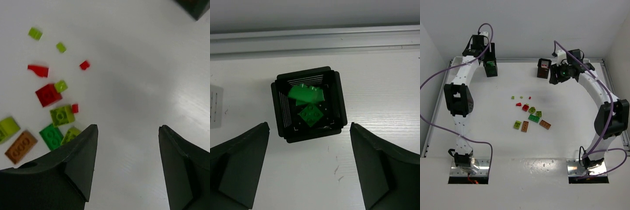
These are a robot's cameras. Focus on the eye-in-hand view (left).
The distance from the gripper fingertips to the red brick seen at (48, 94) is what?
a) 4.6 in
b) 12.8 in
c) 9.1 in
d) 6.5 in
c

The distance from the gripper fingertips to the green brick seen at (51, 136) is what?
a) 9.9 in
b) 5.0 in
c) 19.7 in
a

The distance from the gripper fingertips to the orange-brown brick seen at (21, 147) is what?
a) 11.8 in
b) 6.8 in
a

